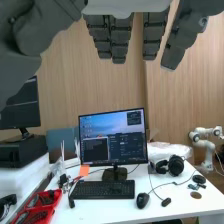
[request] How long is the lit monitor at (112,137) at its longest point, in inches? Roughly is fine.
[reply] 21
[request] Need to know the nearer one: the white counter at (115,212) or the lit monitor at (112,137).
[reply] white counter
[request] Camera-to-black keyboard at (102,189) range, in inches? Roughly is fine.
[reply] 37
